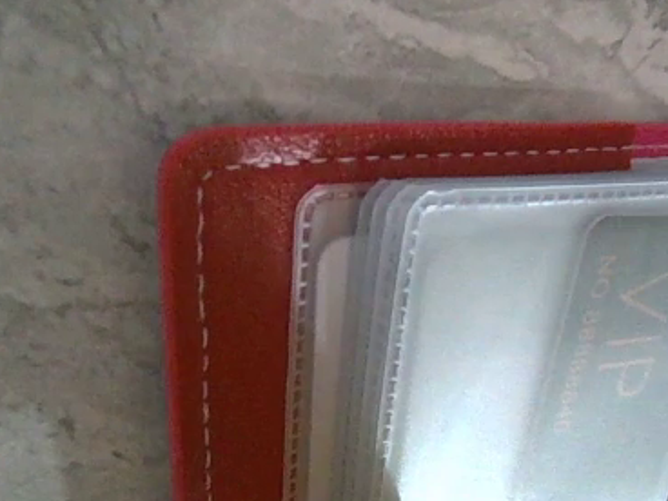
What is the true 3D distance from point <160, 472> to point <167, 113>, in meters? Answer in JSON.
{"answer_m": 0.042}
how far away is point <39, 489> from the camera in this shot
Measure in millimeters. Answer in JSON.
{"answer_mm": 79}
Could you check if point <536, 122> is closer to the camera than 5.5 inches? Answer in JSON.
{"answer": true}
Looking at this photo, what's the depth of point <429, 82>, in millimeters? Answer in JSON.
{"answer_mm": 80}
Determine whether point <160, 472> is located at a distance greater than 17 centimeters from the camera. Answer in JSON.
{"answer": false}
